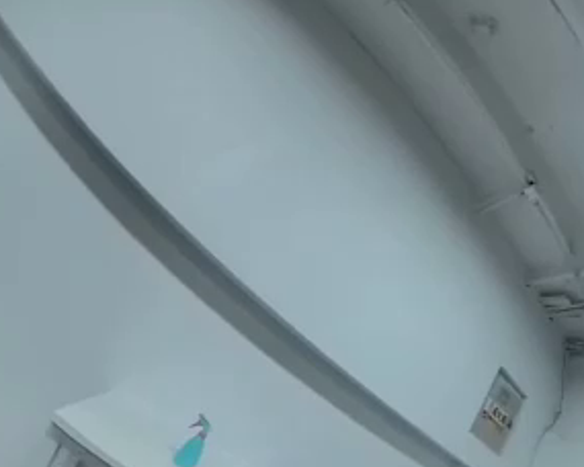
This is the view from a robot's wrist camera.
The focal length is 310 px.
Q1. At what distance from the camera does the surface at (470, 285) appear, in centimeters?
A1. 174.5

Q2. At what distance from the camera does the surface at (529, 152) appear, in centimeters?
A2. 164.9

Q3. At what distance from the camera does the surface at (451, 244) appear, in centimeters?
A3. 179.7

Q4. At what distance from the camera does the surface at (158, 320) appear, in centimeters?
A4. 139.0

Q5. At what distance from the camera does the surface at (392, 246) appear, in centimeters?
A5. 165.1

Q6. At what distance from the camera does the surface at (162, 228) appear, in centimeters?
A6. 152.6

